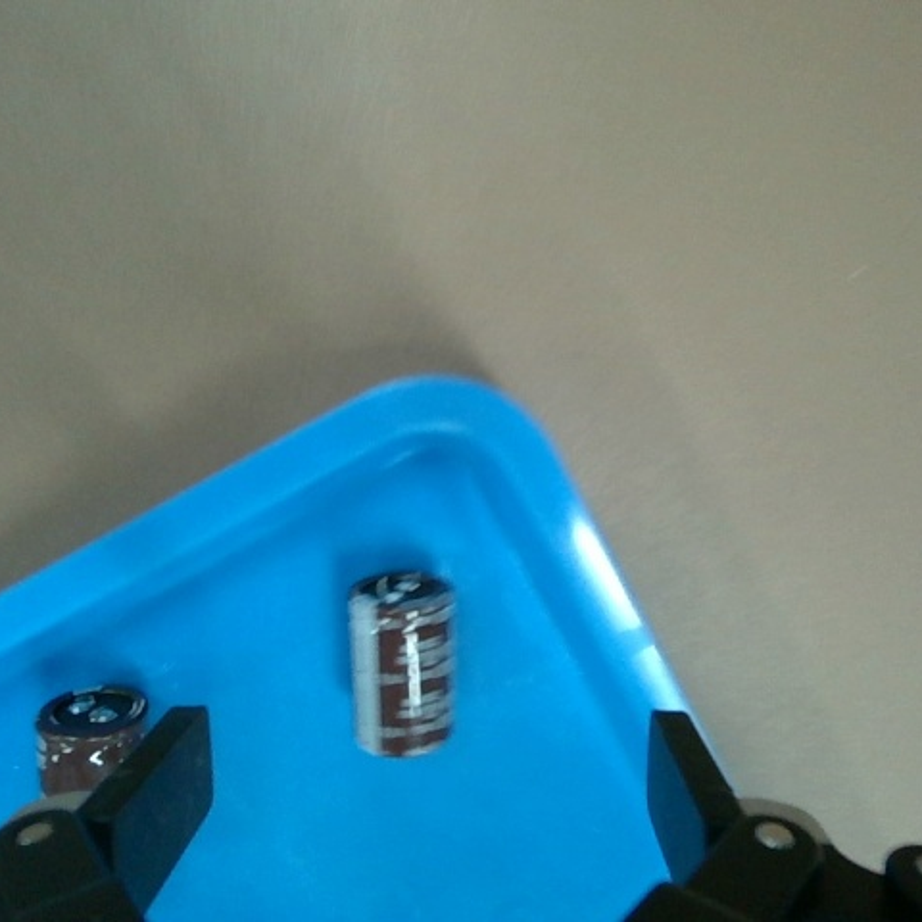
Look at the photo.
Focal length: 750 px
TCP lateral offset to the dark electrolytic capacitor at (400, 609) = left by 1 cm
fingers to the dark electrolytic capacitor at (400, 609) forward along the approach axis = 4 cm
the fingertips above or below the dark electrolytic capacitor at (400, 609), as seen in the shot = below
